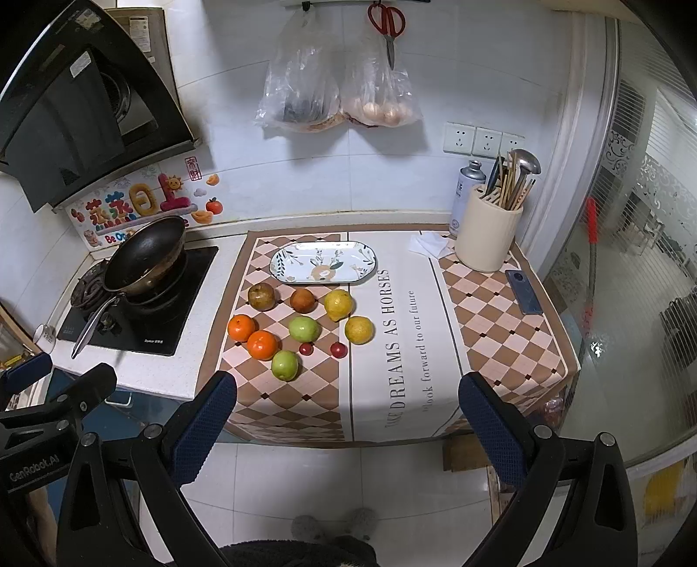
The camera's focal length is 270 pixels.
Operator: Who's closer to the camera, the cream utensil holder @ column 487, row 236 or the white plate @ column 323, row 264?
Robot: I'd say the cream utensil holder.
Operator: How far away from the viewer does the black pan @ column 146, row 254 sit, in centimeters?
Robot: 69 centimeters or so.
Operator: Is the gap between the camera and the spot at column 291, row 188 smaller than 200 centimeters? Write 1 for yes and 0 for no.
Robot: 1
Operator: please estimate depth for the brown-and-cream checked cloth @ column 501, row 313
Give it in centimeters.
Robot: Roughly 59 centimeters from the viewpoint.
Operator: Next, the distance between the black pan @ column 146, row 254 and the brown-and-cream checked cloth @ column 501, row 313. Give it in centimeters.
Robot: The distance is about 105 centimeters.
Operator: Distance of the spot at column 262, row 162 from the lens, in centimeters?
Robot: 67 centimeters, roughly.
